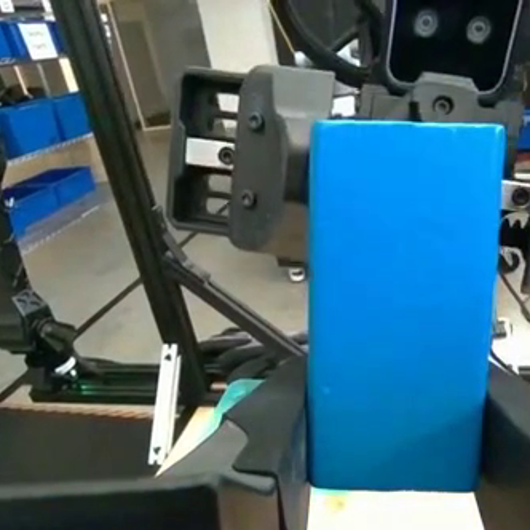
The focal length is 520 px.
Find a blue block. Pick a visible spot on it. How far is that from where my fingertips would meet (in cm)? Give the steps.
Where the fingertips would meet: at (394, 377), depth ≈ 10.9 cm
Blue block: at (403, 176), depth ≈ 7.8 cm
Forward = object depth - fingertip depth = 7.8 - 10.9 = -3.1 cm
Right of the fingertips ≈ -0.2 cm
Down from the fingertips ≈ -3.6 cm
Straight-line distance = sqrt(forward^2 + right^2 + down^2) = sqrt((-3.1)^2 + (-0.2)^2 + (-3.6)^2) = 4.8 cm
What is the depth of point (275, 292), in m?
2.91
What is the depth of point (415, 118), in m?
0.18
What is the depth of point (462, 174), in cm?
7.7
